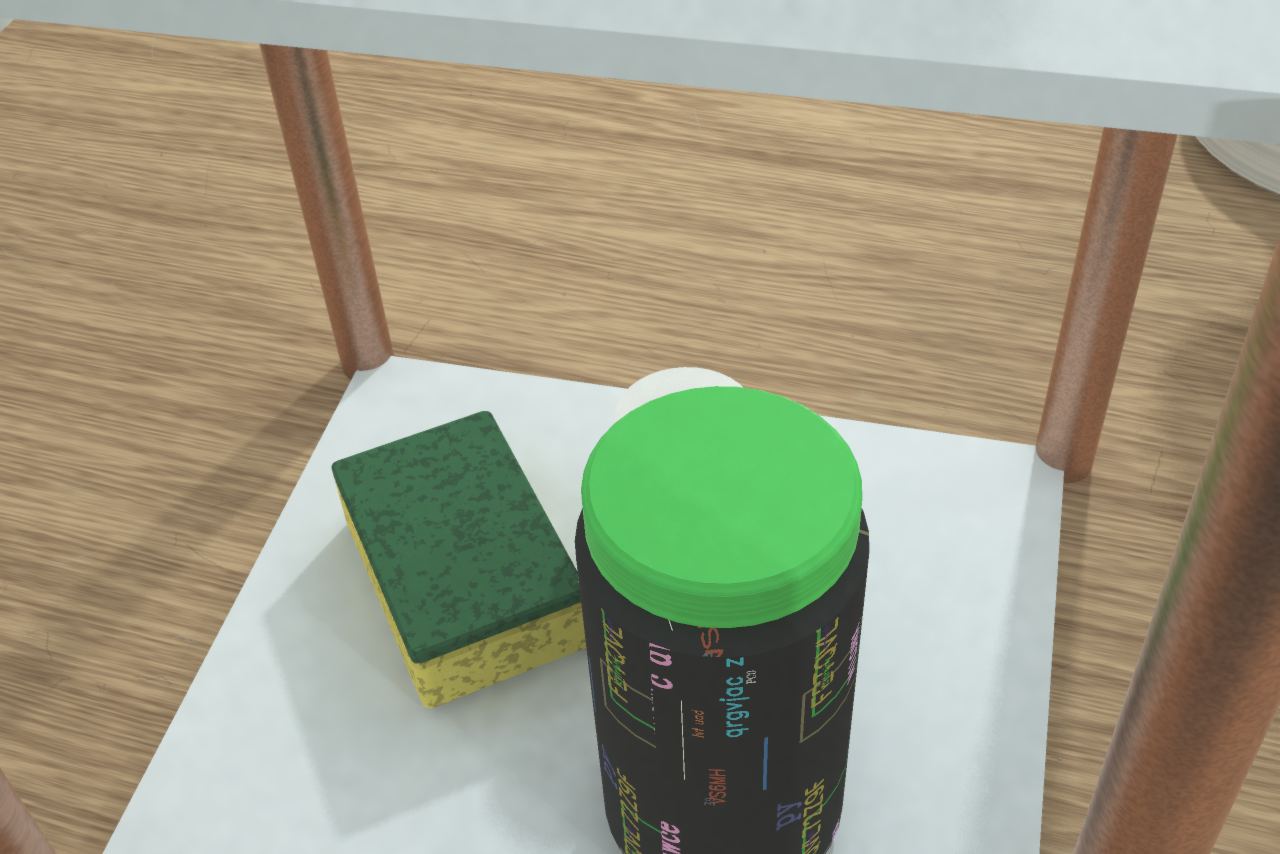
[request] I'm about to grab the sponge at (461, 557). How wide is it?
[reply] about 58 millimeters
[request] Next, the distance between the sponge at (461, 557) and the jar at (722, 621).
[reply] about 162 millimeters
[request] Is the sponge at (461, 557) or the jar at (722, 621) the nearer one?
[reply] the jar
